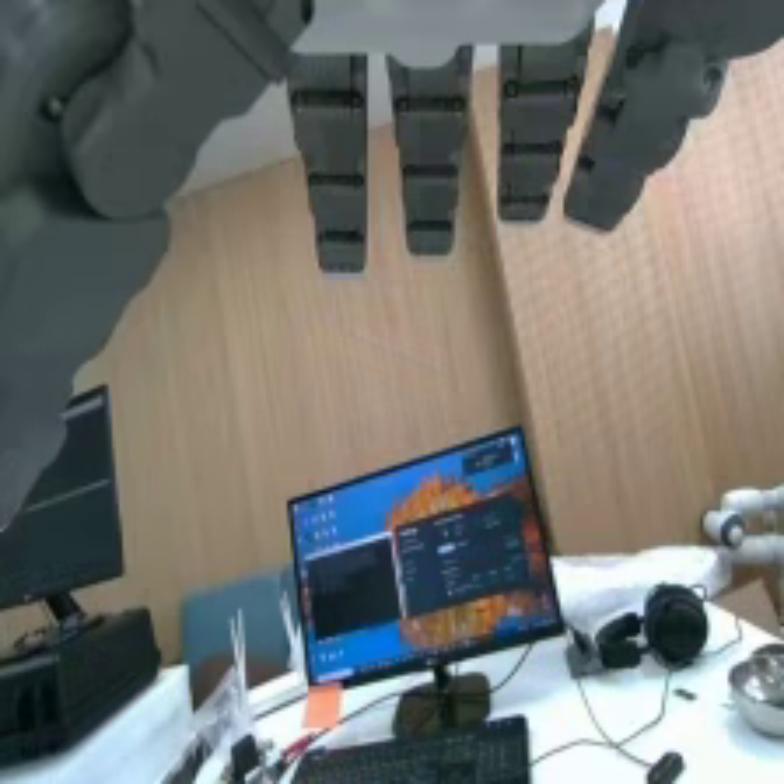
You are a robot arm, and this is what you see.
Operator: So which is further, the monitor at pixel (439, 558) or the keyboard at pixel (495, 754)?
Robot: monitor
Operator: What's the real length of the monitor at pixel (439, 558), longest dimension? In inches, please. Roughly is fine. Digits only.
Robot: 21
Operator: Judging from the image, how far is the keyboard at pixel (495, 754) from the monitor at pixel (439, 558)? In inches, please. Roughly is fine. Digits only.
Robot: 12
